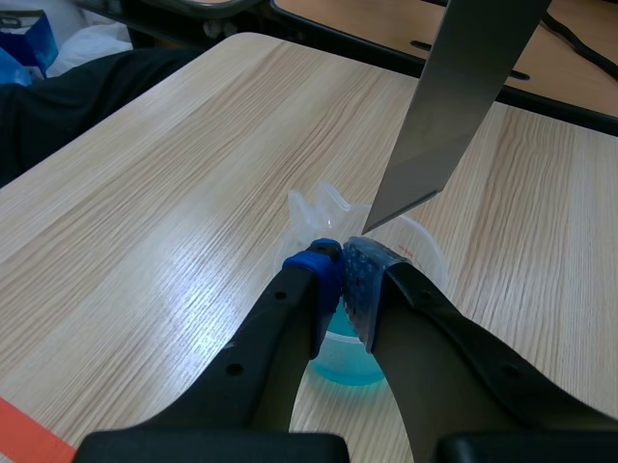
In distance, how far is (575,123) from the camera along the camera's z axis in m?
0.481

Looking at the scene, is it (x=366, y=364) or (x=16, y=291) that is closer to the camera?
(x=366, y=364)

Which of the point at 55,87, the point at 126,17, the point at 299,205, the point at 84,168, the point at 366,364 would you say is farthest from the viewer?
the point at 126,17

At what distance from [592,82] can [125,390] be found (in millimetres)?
671

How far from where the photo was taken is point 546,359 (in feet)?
0.895

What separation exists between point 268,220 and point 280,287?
0.847 feet

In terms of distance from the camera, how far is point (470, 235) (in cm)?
34.2

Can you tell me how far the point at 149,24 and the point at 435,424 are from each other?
3.932ft

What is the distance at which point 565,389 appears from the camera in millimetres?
260

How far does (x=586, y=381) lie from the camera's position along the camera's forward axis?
10.40 inches

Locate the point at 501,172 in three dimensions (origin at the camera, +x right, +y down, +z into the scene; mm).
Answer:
(201, -71, 400)

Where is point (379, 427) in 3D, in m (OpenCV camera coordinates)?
(0.043, 0.119, 0.238)

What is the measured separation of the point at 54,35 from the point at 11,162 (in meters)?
2.093

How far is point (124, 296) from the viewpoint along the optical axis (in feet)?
0.937

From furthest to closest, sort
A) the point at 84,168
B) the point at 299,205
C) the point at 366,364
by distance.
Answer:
the point at 84,168
the point at 299,205
the point at 366,364

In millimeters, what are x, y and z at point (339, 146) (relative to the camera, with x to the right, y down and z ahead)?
(29, -101, 412)

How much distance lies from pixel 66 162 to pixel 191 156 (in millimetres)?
122

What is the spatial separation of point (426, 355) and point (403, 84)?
494 mm

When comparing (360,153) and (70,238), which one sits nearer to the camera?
(70,238)

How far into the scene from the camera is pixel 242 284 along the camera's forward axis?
0.299m

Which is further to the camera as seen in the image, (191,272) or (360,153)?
(360,153)

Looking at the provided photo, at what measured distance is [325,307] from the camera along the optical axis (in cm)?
10.4

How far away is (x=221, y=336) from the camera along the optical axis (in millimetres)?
271
